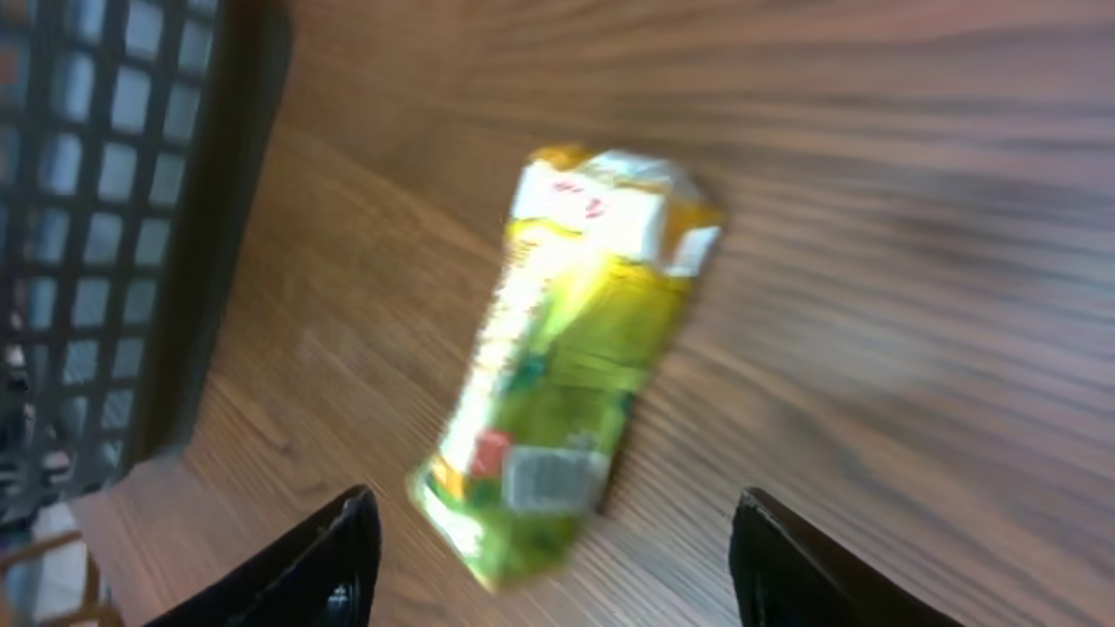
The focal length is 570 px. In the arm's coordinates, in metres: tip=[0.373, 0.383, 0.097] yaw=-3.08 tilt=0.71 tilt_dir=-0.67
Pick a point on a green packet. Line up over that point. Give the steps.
Green packet: pixel (614, 227)
Spot straight below the gripper: (729, 426)
Gap right in the image ≈ -0.017 m
Gap up in the image ≈ 0.059 m
Image right, in the arm's axes = (cos(yaw), sin(yaw)) = (cos(-3.08), sin(-3.08)) = (-0.998, -0.062)
Image up, in the arm's axes = (-sin(yaw), cos(yaw)) = (0.062, -0.998)
Move = gap right × image right + gap up × image up = -0.017 × (-0.998, -0.062) + 0.059 × (0.062, -0.998) = (0.021, -0.058) m
New position = tip + move = (0.373, 0.383) + (0.021, -0.058) = (0.394, 0.325) m
Length of the move = √(0.021² + (-0.058)²) = 0.062 m
Lined up to begin with (within 0.02 m)? 0.062 ≥ 0.02, so no
